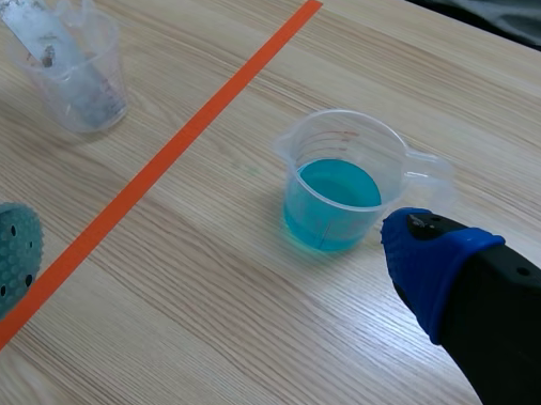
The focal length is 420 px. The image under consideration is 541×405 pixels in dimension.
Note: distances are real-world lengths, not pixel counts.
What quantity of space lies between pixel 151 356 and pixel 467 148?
1.154 feet

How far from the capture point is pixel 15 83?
446mm

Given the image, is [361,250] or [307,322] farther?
[361,250]

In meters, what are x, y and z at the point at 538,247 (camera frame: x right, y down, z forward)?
(0.234, 0.039, 0.372)

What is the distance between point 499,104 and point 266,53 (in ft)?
0.843

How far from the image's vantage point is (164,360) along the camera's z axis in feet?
1.022

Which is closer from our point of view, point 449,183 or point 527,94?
point 449,183

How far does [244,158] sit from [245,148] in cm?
1.3

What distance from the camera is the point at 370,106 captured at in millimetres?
446

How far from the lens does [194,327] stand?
1.064 feet

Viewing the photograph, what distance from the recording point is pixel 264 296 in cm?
33.9

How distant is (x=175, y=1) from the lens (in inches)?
20.57

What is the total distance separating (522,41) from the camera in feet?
2.380

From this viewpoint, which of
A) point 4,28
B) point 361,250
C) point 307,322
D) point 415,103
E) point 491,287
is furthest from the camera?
point 4,28

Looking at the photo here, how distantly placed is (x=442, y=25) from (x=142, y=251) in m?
0.438

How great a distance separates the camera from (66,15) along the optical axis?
386 millimetres

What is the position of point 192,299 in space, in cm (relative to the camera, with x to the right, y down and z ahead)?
(-6.3, 7.9, 33.6)

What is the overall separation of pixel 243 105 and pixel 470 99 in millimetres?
243

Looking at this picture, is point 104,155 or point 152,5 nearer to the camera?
point 104,155

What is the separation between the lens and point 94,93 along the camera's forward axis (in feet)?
1.212

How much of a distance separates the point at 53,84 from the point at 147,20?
20.6 centimetres

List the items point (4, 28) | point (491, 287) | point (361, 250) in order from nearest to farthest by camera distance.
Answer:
point (491, 287) → point (361, 250) → point (4, 28)

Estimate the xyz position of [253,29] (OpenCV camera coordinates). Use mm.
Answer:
(-20, -206, 500)
